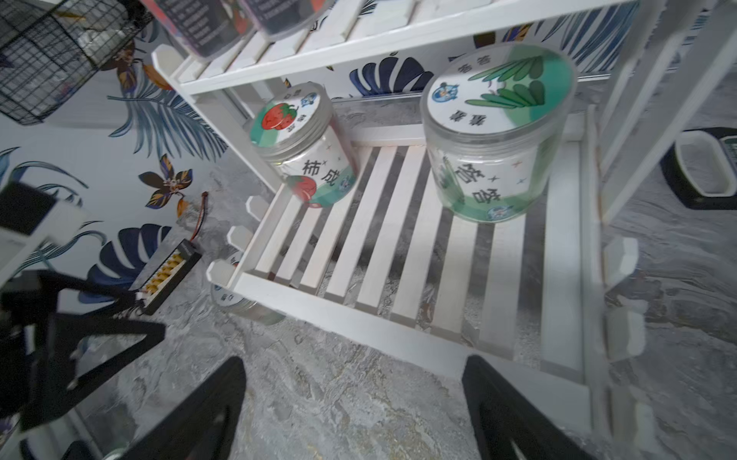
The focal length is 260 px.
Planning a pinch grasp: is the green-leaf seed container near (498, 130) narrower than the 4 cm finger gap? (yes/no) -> no
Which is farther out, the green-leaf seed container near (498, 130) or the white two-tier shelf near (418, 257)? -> the white two-tier shelf
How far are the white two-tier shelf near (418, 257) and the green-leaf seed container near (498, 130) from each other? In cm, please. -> roughly 10.6 cm
